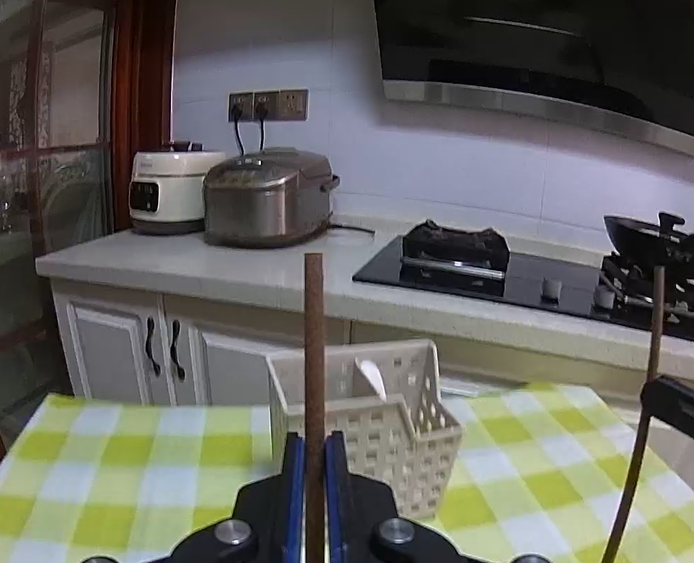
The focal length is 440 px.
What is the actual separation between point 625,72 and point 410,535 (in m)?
1.121

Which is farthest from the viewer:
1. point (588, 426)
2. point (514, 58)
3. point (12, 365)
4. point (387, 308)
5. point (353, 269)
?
point (12, 365)

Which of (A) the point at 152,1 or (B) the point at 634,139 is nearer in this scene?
(B) the point at 634,139

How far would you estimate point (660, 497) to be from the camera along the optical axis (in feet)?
1.211

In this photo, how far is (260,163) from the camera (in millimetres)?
934

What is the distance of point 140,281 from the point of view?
0.791 m

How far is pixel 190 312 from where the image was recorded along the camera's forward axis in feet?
2.628

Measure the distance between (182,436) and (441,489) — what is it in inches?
11.44

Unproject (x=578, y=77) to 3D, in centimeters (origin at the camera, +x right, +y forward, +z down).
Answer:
(55.0, 86.0, -49.8)

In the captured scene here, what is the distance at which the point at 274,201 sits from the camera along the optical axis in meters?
0.918

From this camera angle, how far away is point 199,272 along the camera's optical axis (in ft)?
2.513

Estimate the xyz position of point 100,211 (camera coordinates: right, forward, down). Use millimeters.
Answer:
(-820, 1306, -261)

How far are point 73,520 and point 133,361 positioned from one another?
62.8cm

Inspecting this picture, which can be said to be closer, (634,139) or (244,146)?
(634,139)

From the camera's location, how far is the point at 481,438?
487mm

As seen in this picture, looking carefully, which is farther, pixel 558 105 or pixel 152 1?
pixel 152 1

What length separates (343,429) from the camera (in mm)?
290

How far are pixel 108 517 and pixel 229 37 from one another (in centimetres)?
134.8

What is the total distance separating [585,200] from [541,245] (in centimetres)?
18.6

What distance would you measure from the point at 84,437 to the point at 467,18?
1065mm

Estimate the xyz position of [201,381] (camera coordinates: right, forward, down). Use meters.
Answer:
(-0.295, 0.841, 0.198)

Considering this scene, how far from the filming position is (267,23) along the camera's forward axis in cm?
116.7

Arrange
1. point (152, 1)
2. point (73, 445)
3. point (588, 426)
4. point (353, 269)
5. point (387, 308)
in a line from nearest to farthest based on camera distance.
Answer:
point (73, 445) < point (588, 426) < point (387, 308) < point (353, 269) < point (152, 1)
